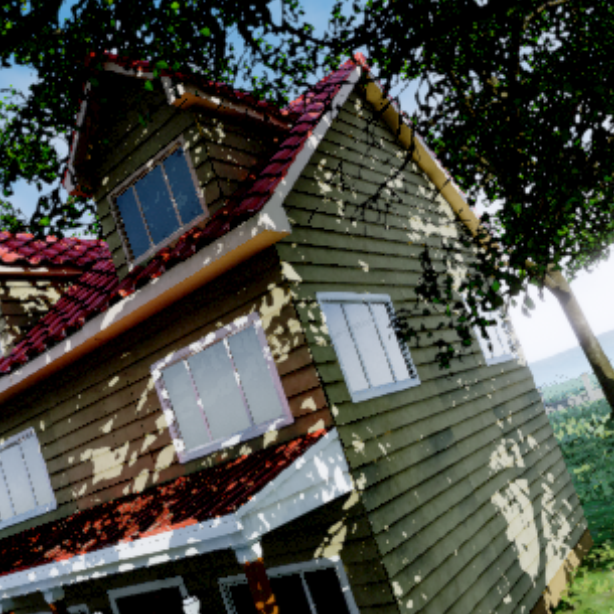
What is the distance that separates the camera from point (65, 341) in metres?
8.90

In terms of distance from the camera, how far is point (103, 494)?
30.4 ft

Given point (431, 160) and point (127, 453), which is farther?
point (431, 160)

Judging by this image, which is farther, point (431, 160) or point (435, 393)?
point (431, 160)

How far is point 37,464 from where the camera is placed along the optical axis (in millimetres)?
10253

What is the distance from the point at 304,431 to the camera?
24.0ft

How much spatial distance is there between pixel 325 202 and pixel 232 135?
4.88ft

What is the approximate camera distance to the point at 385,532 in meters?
7.08

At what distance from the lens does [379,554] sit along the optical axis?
22.4 feet

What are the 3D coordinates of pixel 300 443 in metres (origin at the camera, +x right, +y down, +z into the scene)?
(-0.08, 1.51, 6.87)

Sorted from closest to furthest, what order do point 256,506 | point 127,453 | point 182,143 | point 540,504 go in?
point 256,506, point 182,143, point 127,453, point 540,504

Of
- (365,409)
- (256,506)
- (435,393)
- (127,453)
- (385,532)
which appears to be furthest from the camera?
(435,393)

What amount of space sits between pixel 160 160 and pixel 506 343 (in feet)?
26.6

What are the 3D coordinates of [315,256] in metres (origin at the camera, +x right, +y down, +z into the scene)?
(0.07, -0.58, 8.21)

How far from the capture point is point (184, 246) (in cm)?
777

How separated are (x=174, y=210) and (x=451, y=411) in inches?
197

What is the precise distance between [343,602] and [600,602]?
202 inches

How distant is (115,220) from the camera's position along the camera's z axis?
8956 millimetres

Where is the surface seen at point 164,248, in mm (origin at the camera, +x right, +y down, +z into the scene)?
(-1877, -719, 8418)

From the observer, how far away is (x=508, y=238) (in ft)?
20.0

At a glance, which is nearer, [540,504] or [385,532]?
[385,532]

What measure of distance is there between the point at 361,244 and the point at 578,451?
66.2 feet

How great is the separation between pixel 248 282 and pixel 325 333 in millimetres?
1090
